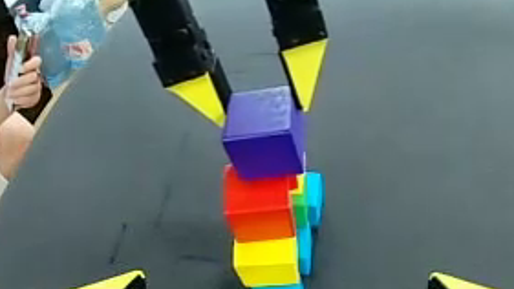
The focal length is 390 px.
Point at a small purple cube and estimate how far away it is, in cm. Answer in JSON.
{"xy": [264, 132], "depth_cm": 16.1}
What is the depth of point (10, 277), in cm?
27.8
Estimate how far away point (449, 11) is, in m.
0.500
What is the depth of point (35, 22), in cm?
165.5
